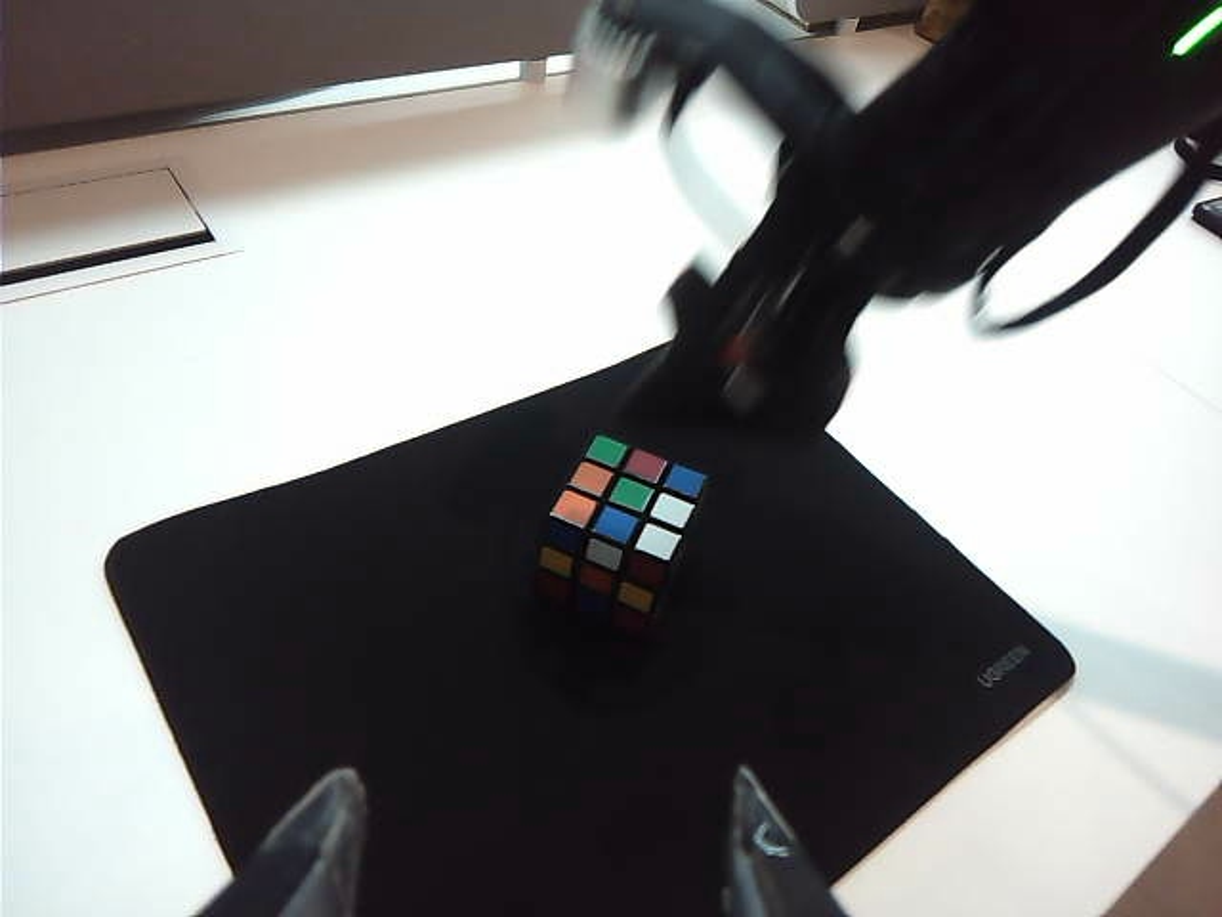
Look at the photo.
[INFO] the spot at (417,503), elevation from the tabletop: 0.0 cm
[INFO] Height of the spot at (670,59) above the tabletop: 23.5 cm
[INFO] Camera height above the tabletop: 34.4 cm
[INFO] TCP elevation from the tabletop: 24.9 cm
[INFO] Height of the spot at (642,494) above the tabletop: 6.1 cm
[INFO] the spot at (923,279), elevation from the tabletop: 20.5 cm
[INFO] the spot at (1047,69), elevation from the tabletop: 27.0 cm
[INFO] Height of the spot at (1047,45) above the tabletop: 27.5 cm
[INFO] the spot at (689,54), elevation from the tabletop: 23.8 cm
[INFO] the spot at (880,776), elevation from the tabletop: 0.0 cm
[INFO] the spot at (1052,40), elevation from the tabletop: 27.6 cm
